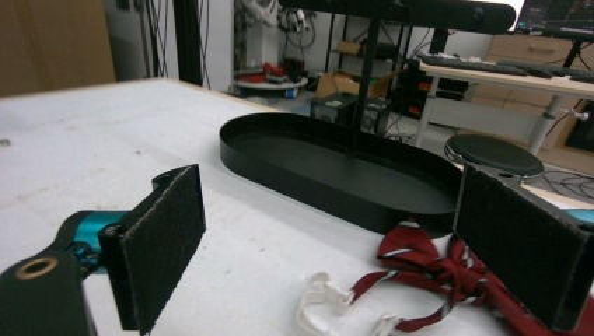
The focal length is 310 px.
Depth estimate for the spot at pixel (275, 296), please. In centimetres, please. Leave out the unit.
20.3
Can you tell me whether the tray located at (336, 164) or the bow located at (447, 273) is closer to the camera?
bow
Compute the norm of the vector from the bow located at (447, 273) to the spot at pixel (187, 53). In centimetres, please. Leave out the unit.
145.0
